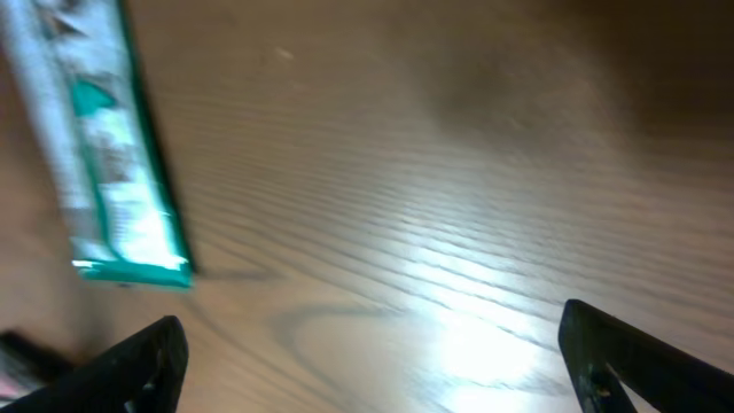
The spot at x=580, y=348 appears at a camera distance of 3 inches.
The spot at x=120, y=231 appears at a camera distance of 11 inches.
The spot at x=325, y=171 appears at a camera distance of 8 inches.
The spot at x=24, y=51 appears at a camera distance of 11 inches.
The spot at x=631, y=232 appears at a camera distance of 5 inches.
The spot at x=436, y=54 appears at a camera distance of 6 inches.
